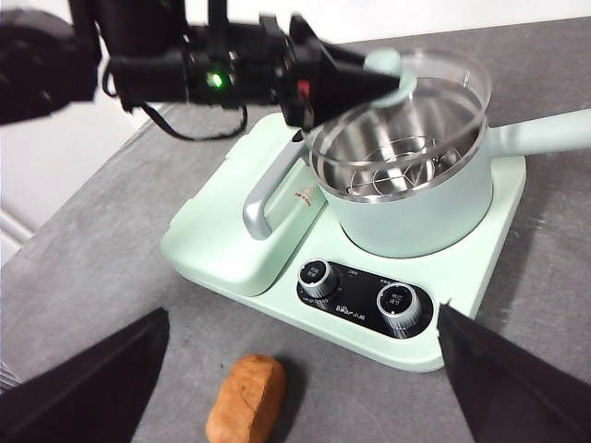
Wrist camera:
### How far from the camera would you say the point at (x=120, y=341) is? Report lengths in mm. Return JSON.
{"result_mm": 100}

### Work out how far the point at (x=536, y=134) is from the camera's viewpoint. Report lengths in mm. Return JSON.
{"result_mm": 337}

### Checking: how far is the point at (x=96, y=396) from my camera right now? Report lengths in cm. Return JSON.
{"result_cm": 8.7}

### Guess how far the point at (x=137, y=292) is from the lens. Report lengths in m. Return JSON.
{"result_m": 0.594}

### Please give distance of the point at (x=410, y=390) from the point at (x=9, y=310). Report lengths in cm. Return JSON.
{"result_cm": 66.7}

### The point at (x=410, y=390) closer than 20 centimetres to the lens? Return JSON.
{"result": false}

